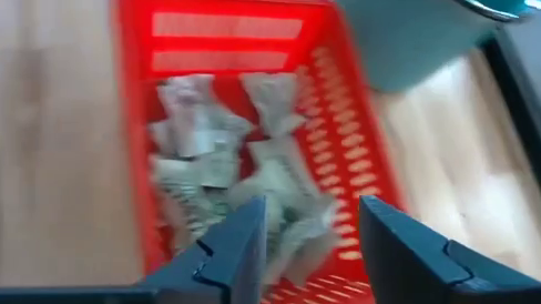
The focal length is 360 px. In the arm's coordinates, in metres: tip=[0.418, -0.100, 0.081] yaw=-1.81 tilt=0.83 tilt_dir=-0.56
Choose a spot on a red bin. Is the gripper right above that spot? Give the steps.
Red bin: at (310, 100)
Where the gripper would land: (250, 255)
Offset right in the image ~ 0.028 m
Offset up in the image ~ 0.087 m
Image right, in the arm's axes = (cos(yaw), sin(yaw)) = (cos(-1.81), sin(-1.81)) = (-0.237, -0.972)
Image up, in the arm's axes = (-sin(yaw), cos(yaw)) = (0.972, -0.237)
Move = offset right * image right + offset up * image up = 0.028 * (-0.237, -0.972) + 0.087 * (0.972, -0.237) = (0.078, -0.048) m
Target = tip + move = (0.418, -0.100) + (0.078, -0.048) = (0.496, -0.148) m
Distance to move = sqrt(0.078**2 + (-0.048)**2) = 0.092 m
Lined up (within 0.02 m)? 0.092 >= 0.02, so no
